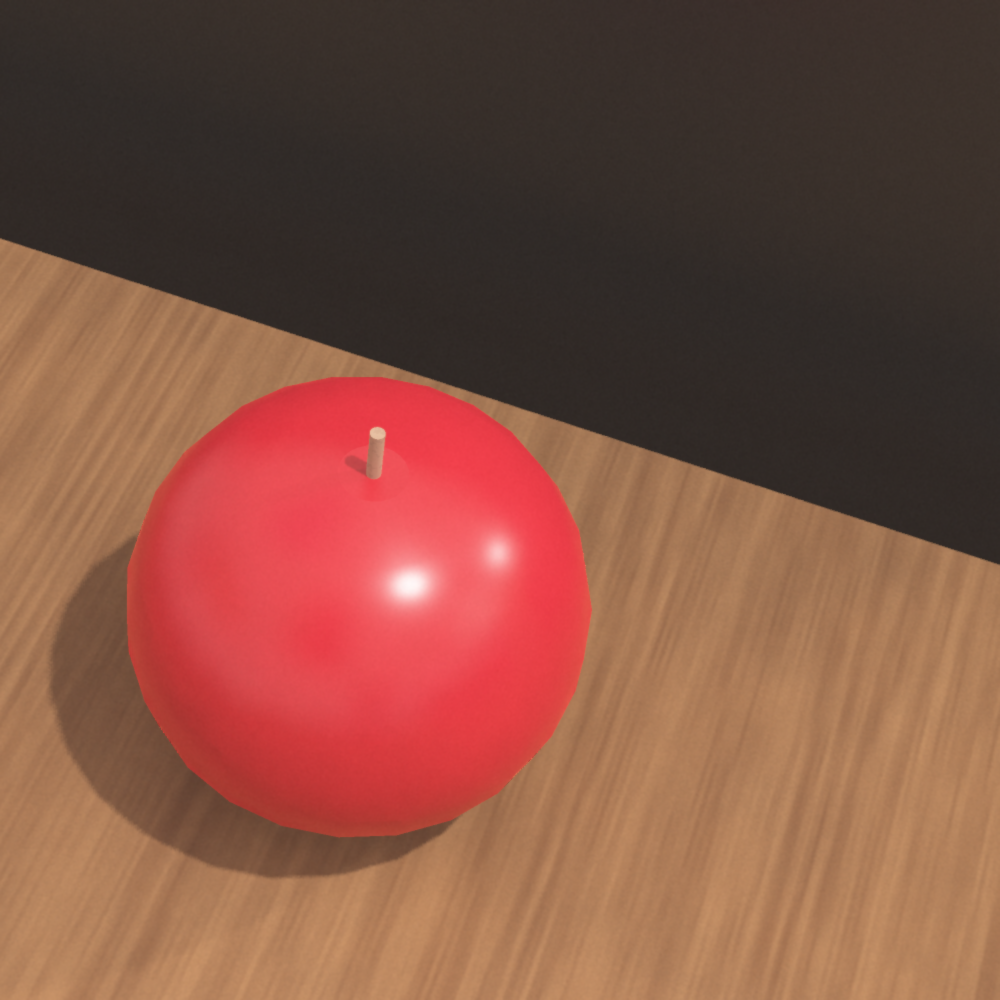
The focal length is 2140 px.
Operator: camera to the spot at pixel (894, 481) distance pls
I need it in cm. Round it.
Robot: 50
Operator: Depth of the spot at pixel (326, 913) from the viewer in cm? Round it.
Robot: 38
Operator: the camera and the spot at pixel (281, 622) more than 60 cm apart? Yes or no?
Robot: no
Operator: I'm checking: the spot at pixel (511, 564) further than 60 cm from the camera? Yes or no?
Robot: no
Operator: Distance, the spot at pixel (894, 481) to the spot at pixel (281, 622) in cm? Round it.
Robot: 20
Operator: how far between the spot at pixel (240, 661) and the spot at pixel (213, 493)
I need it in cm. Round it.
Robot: 3
